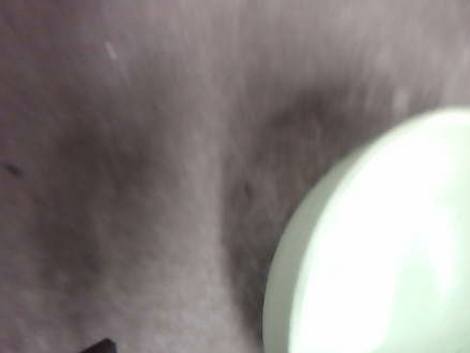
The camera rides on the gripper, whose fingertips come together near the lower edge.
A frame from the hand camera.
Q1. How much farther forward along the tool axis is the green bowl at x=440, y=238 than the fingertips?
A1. 9.2 cm ahead.

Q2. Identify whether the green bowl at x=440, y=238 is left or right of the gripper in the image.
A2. Right, that's it.

